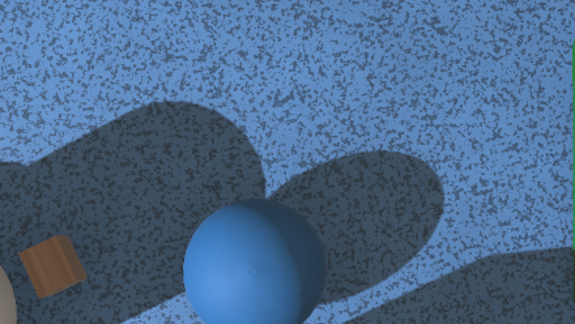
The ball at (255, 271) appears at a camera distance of 15.8in.
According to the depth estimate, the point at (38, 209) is 18.6in from the camera.
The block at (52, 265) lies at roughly 17.6in from the camera.
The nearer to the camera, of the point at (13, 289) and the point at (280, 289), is the point at (280, 289).
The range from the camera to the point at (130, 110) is 18.8in.
